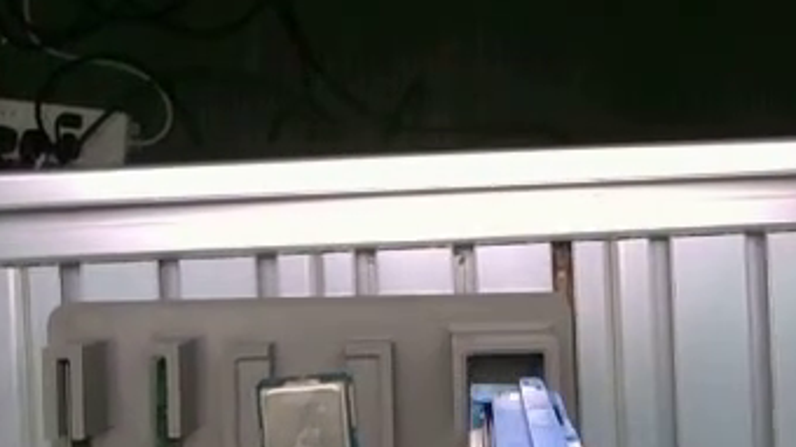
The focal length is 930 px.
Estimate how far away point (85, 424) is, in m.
0.340
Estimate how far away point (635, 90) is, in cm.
119.9
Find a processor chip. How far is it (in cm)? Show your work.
Location: (307, 415)
Opposite edges: (259, 428), (355, 421)
Size in pixels = sqrt((355 - 259)^2 + (428 - 421)^2) = 96 px
Real size ≈ 3.7 cm
Depth = focal length * real size / size in pixels = 930 * 3.7 / 96 = 35.8 cm
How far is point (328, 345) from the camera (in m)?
0.360
